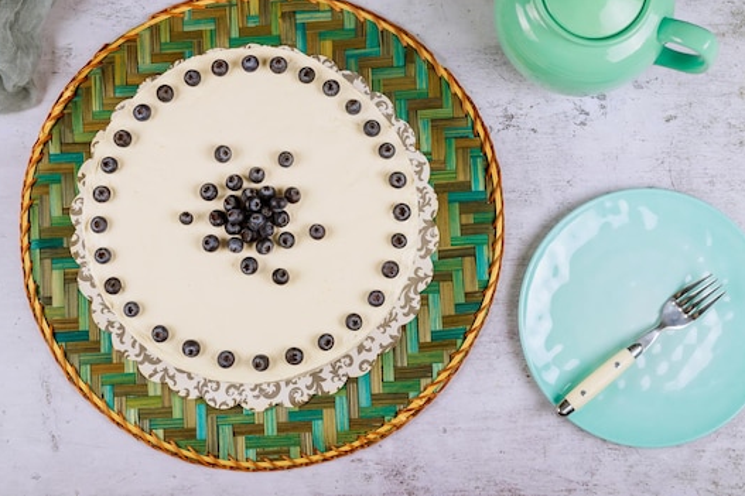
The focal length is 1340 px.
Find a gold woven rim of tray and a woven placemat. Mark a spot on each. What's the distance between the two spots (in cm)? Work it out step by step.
Gold woven rim of tray: at (313, 38), depth ≈ 106.6 cm
Woven placemat: at (420, 337), depth ≈ 105.3 cm
Gap in the image plane ≈ 25.0 cm
Depth gap = 106.6 - 105.3 = 1.3 cm
Distance = √(gap in the image plane² + depth gap²) = √(25.0² + 1.3²) = 25.0 cm
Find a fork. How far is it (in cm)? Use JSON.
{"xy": [626, 356], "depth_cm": 103.6}
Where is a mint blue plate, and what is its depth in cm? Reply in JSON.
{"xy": [626, 300], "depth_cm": 106.0}
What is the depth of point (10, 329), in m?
1.098
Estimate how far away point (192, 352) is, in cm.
104.2
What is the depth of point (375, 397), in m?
1.054
